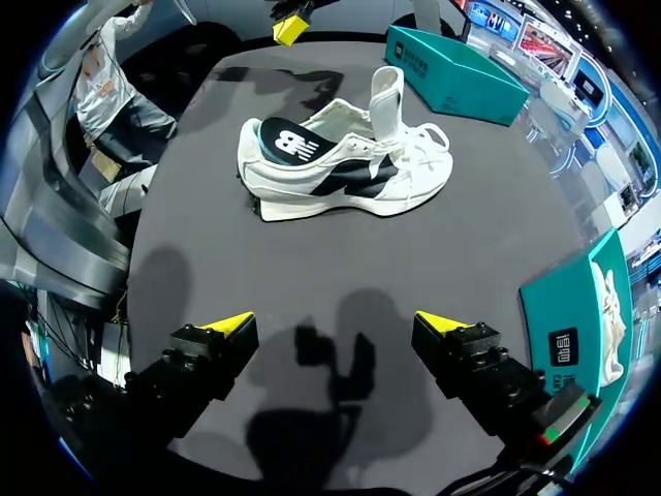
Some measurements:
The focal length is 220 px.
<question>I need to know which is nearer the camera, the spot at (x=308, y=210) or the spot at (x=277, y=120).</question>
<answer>the spot at (x=277, y=120)</answer>
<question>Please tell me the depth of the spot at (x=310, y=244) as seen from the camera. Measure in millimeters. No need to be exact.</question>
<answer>269 millimeters</answer>
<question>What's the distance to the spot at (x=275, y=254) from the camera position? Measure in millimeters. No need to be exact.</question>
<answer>262 millimeters</answer>
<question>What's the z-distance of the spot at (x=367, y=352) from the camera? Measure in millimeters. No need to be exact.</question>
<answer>216 millimeters</answer>
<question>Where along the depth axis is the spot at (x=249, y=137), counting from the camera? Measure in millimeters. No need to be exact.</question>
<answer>193 millimeters</answer>
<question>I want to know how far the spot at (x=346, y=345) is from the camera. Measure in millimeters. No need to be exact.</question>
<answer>219 millimeters</answer>
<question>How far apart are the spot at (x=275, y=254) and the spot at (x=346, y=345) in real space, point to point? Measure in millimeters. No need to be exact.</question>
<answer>137 millimeters</answer>
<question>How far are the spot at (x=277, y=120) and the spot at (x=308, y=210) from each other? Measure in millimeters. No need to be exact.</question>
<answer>117 millimeters</answer>
